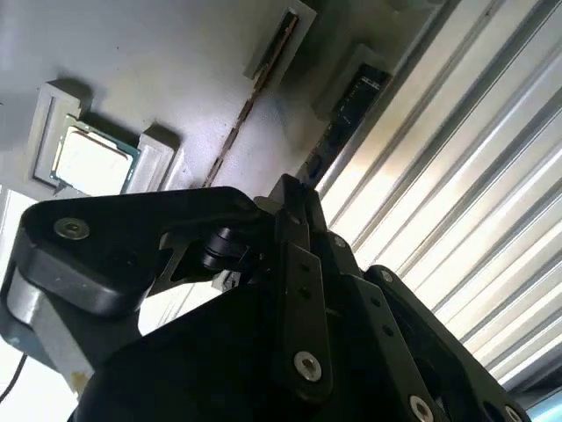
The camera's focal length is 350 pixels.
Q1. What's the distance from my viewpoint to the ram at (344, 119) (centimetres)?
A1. about 14.2 centimetres

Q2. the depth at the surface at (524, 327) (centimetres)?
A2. about 24.8 centimetres

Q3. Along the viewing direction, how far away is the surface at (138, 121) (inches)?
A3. about 6.7 inches

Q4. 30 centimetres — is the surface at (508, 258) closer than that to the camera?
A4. yes

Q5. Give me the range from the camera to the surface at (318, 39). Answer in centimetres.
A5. about 15.4 centimetres

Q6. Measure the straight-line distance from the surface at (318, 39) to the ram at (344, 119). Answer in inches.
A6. about 1.6 inches

